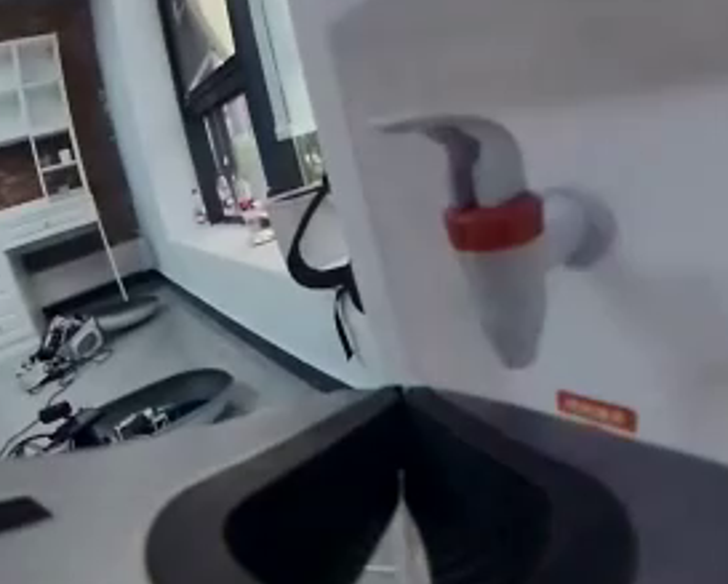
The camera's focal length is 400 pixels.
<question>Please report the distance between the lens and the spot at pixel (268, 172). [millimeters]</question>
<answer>1419 millimeters</answer>
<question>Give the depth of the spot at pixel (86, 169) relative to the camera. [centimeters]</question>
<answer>249.5 centimeters</answer>
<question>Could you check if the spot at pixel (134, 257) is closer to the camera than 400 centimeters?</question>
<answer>yes</answer>
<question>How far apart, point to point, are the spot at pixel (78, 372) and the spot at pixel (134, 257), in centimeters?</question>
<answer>135.5 centimeters</answer>
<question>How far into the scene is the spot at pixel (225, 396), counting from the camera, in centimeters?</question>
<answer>119.5 centimeters</answer>
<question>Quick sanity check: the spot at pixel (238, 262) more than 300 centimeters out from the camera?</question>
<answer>no</answer>
